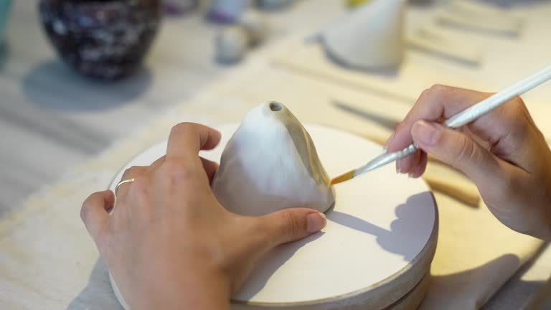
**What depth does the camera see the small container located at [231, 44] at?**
39.1 in

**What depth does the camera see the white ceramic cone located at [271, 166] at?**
23.4 in

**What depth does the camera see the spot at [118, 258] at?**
21.6 in

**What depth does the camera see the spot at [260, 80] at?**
36.3 in

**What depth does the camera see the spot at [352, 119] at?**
33.1 in

